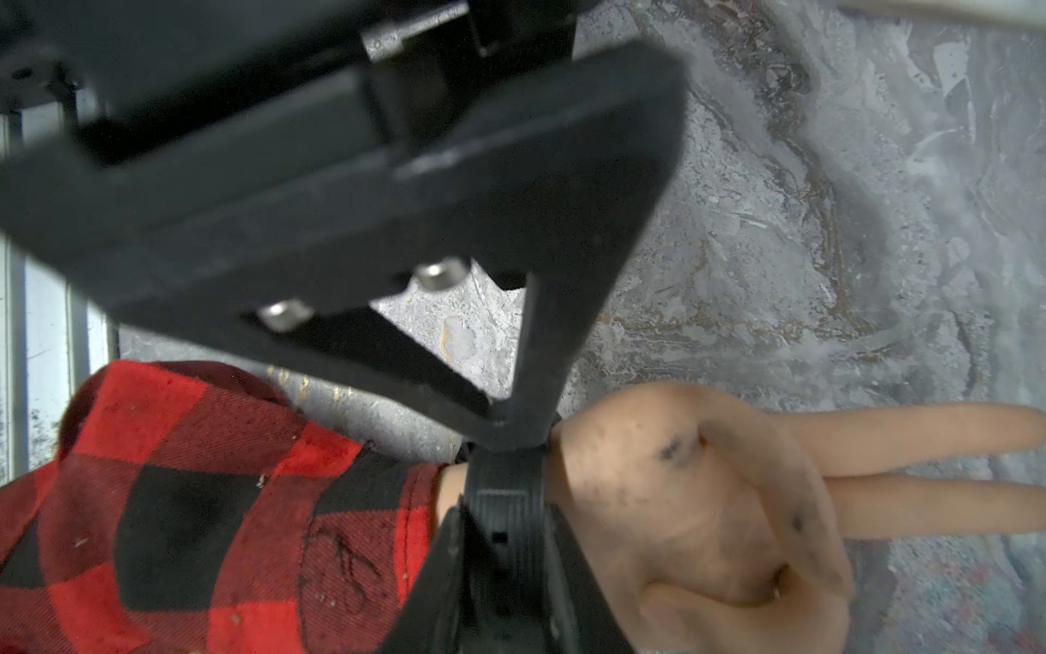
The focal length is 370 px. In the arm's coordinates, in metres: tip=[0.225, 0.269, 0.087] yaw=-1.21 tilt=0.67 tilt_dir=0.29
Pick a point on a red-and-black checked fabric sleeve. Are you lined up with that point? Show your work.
Red-and-black checked fabric sleeve: pixel (212, 527)
Going straight down, the gripper lands at: (509, 529)
Error right in the picture ≈ -0.111 m
Error up in the picture ≈ -0.015 m
Picture right, in the arm's axes = (cos(yaw), sin(yaw)) = (cos(-1.21), sin(-1.21)) = (0.353, -0.936)
Picture up, in the arm's axes = (-sin(yaw), cos(yaw)) = (0.936, 0.353)
Move = error right * picture right + error up * picture up = -0.111 * (0.353, -0.936) + (-0.015) * (0.936, 0.353) = (-0.053, 0.099) m
Goal = tip + move = (0.225, 0.269) + (-0.053, 0.099) = (0.172, 0.368) m
Distance to move = sqrt((-0.053)^2 + 0.099^2) = 0.112 m
Lined up (within 0.02 m)? 0.112 >= 0.02, so no
